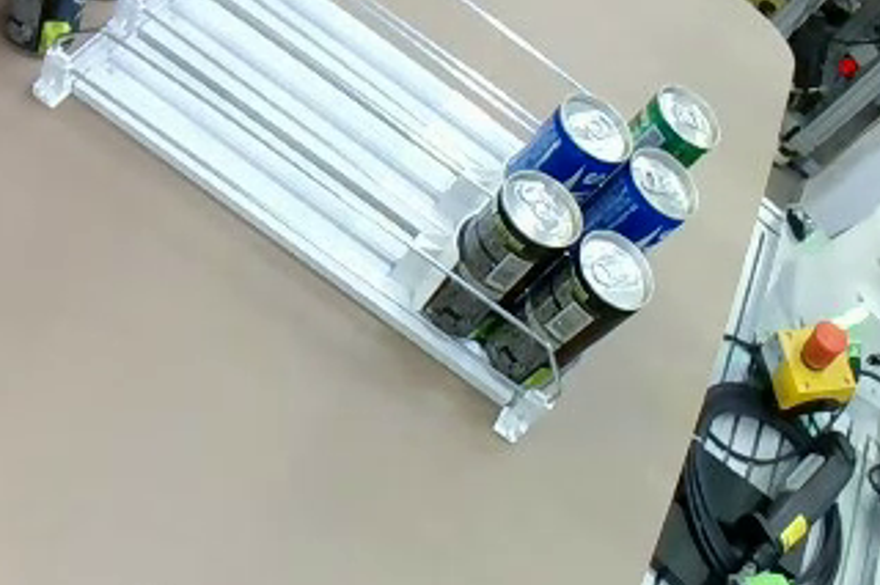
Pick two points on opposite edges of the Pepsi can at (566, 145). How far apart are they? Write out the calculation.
Physical size ≈ 5.1 cm
Endpoints: (544, 123), (604, 183)
Apparent size = √((604 − 544)² + (183 − 123)²) = 85 px
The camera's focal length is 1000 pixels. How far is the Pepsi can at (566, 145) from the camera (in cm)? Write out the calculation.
Depth = focal length × physical size / apparent size = 1000 × 5.1 / 85 = 60.0 cm
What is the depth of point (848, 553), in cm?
91.4
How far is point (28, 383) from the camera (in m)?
0.510
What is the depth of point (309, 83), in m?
0.686
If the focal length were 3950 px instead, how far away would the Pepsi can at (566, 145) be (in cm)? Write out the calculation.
Depth = focal length × physical size / apparent size = 3950 × 5.1 / 85 = 237.0 cm
